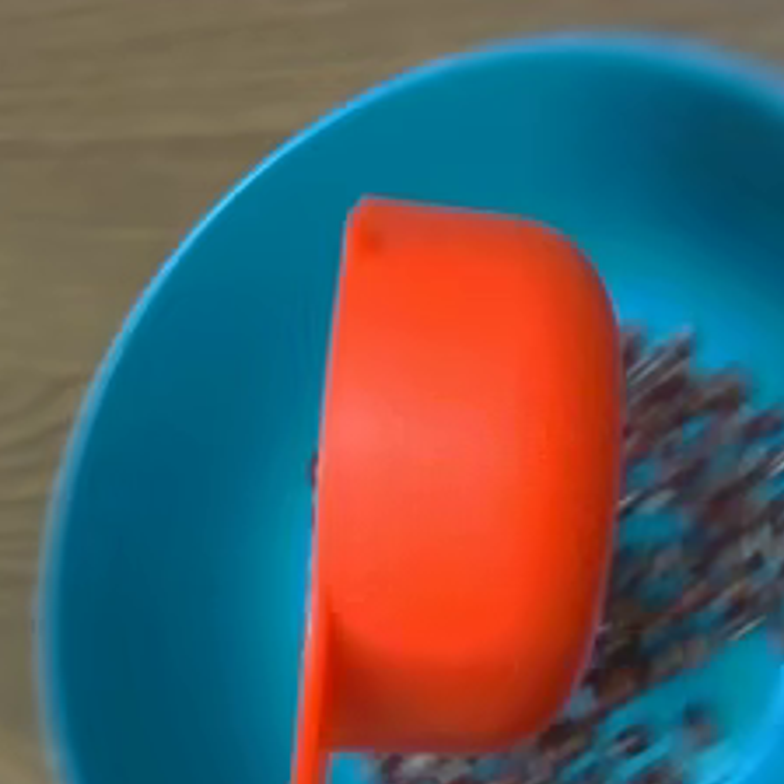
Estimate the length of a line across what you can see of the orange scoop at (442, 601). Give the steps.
True size ≈ 2.6 cm
Endpoints: (313, 590), (596, 614)
Size in pixels = √((596 - 313)² + (614 - 590)²) = 284 px
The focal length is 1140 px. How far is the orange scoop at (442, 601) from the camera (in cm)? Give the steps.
Depth = focal length × true size / size in pixels = 1140 × 2.6 / 284 = 10.4 cm
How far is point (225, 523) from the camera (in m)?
0.248
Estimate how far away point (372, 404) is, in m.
0.096
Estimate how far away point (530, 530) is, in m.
0.096
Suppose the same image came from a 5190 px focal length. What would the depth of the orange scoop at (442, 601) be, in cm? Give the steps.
Depth = focal length × true size / size in pixels = 5190 × 2.6 / 284 = 47.5 cm
